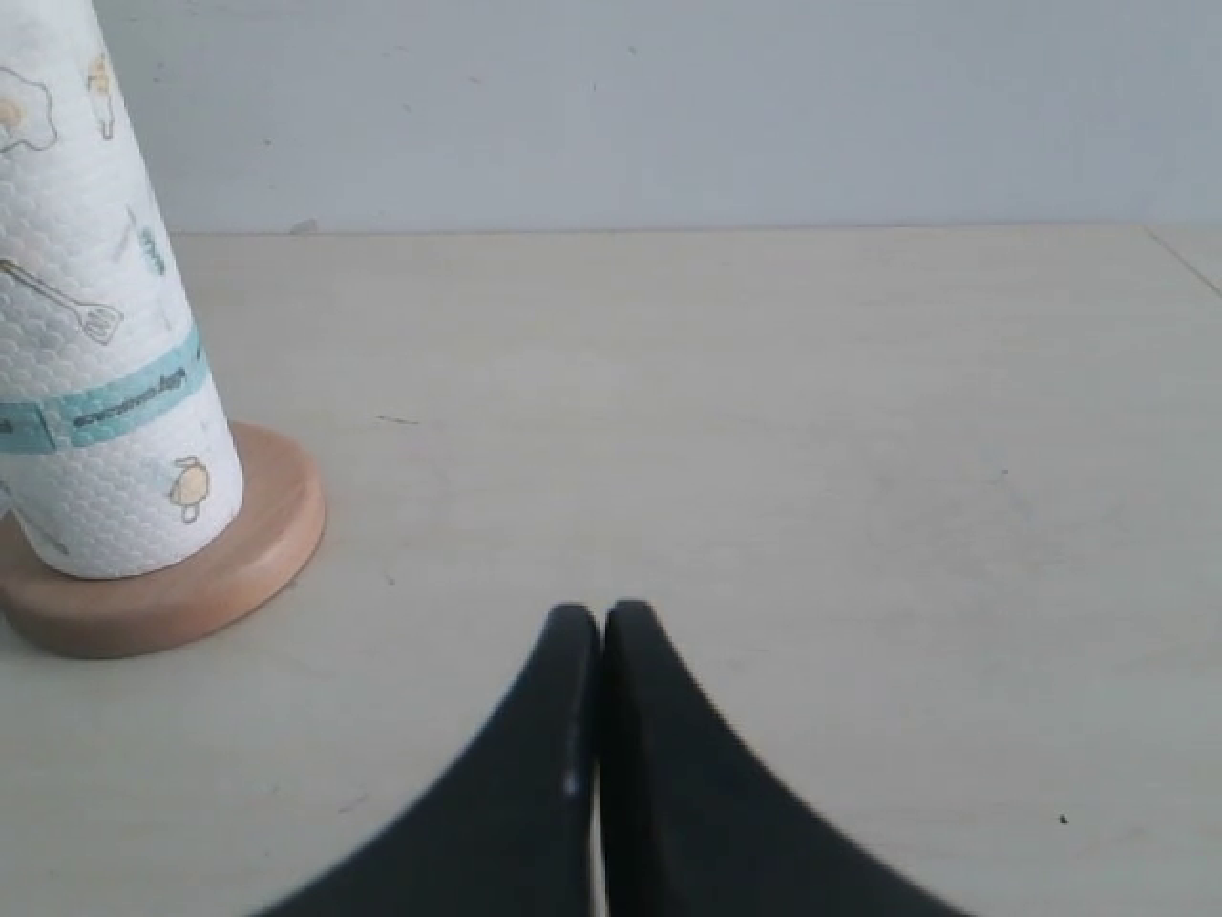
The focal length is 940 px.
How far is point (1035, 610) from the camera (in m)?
0.369
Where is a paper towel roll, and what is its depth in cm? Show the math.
Position in the image: (121, 472)
Opposite edges: (121, 96), (121, 575)
Span in the image = 575 - 96 = 479 px
Real span: about 17.5 cm
Depth = focal length * real span / span in the image = 940 * 17.5 / 479 = 34.3 cm
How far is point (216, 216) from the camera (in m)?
0.680
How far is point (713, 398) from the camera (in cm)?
49.9
